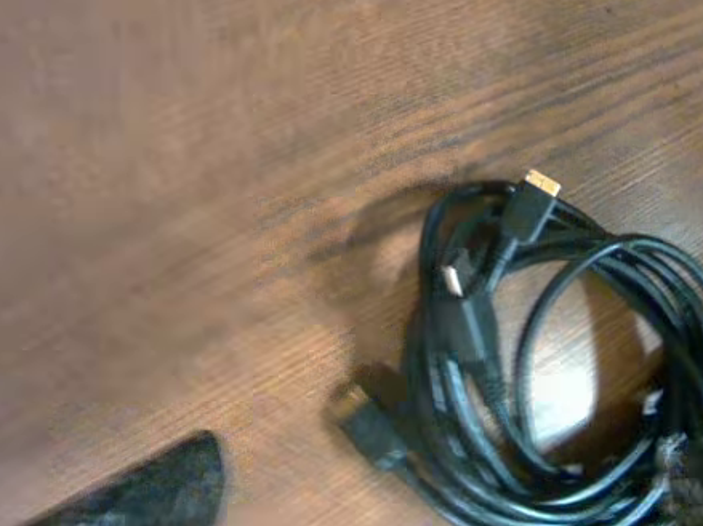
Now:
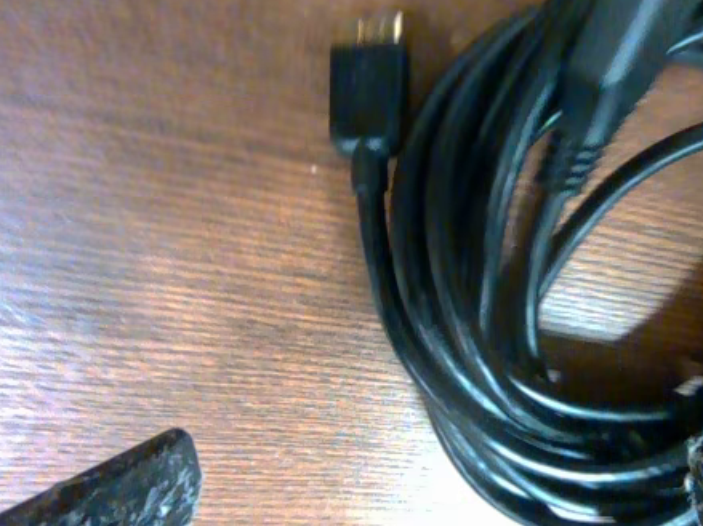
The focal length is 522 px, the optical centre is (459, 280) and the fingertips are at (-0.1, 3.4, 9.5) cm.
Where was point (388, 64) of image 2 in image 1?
[370, 410]
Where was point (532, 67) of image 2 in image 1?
[441, 366]
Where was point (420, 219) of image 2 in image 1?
[443, 469]
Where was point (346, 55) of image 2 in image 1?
[347, 423]
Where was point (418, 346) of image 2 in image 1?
[481, 525]
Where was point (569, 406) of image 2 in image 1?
[595, 489]
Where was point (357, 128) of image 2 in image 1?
[382, 454]
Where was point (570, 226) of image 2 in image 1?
[516, 403]
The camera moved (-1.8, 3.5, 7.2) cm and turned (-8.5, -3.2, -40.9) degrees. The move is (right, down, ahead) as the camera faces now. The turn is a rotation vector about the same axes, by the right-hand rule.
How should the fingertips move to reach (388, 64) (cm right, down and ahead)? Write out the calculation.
In image 1: (370, 410)
Lens distortion: small
Without the rotation = (370, 410) rotated by (8.5, 3.2, 40.9) degrees = (363, 258)
Shift in y = 258 - 64 = 194 px
Pixels from centre = 258 - 280 = -22 px
Depth = (focal length · move down - pixels from centre · move ahead) / shift = (522 · 3.5 - (-22) · 7.2) / 194 = (1827 - (-158.4)) / 194 = 1985.4 / 194 = 10.2 cm
Right of the camera = (x - centre x) · depth / focal length = (388 - 459) · 10.2 / 522 = -1.4 cm
Down from the camera = (y - centre y) · depth / focal length = (64 - 280) · 10.2 / 522 = -4.2 cm
Offset = (right, down, depth) - fingertips = (-1.4, -4.2, 10.2) - (-0.1, 3.4, 9.5) = (-1.3, -7.6, 0.7) cm
Between the fingers? no
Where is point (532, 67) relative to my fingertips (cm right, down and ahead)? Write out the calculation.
In image 1: (441, 366)
Lens distortion: small
Without the rotation = (441, 366) rotated by (8.5, 3.2, 40.9) degrees = (443, 272)
Shift in y = 272 - 67 = 205 px
Pixels from centre = 272 - 280 = -8 px
Depth = (focal length · move down - pixels from centre · move ahead) / shift = (522 · 3.5 - (-8) · 7.2) / 205 = (1827 - (-57.6)) / 205 = 1884.6 / 205 = 9.2 cm
Right of the camera = (x - centre x) · depth / focal length = (532 - 459) · 9.2 / 522 = 1.3 cm
Down from the camera = (y - centre y) · depth / focal length = (67 - 280) · 9.2 / 522 = -3.8 cm
Offset = (right, down, depth) - fingertips = (1.3, -3.8, 9.2) - (-0.1, 3.4, 9.5) = (1.4, -7.2, -0.3) cm
Between the fingers? no
